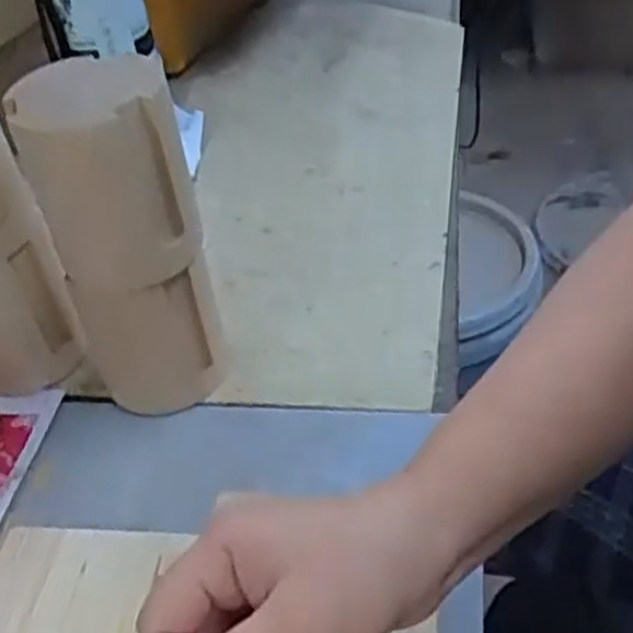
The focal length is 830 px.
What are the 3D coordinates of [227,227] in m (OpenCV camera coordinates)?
(-0.068, -0.068, 0.629)

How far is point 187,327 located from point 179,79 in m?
0.410

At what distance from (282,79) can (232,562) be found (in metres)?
0.610

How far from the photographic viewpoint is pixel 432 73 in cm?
76.1

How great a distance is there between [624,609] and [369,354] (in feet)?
0.763

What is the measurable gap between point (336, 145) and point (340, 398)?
10.70 inches

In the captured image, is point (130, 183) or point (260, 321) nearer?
point (130, 183)

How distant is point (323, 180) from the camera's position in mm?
660

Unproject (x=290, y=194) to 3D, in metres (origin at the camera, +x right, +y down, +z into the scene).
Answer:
(-0.020, -0.097, 0.658)

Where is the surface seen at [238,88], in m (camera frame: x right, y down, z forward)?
(-0.074, -0.216, 0.778)

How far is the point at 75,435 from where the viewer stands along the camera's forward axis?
501 millimetres

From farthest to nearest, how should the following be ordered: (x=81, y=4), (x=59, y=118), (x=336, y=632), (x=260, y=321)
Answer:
(x=81, y=4)
(x=260, y=321)
(x=59, y=118)
(x=336, y=632)

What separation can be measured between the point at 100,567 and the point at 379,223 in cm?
32.1

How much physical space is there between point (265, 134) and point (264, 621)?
1.823 ft

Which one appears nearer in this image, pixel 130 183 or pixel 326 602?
pixel 326 602

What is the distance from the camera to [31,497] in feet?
1.564

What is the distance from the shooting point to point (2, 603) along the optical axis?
38.6cm

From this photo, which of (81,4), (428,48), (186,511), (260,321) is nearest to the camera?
(186,511)

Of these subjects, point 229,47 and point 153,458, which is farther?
point 229,47

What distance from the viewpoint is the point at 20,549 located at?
40.9cm

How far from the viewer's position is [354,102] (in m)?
0.754

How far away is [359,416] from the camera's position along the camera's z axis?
489 millimetres

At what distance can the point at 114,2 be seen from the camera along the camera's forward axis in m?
0.634
